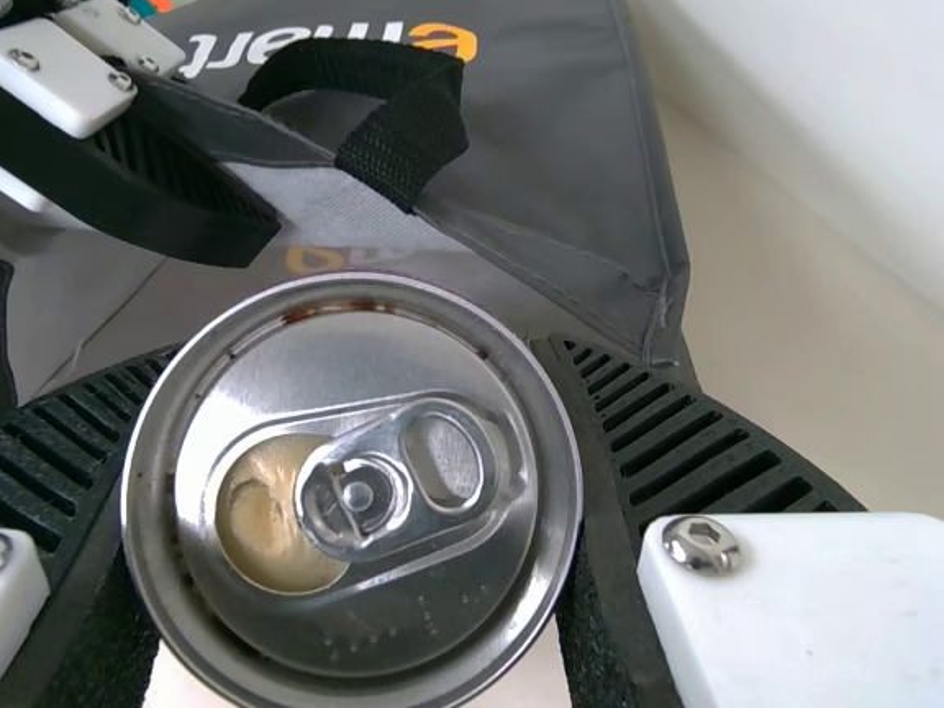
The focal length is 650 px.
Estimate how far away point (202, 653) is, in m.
0.074
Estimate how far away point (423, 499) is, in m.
0.078
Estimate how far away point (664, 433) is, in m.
0.087
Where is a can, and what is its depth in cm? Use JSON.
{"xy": [351, 502], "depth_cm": 7.9}
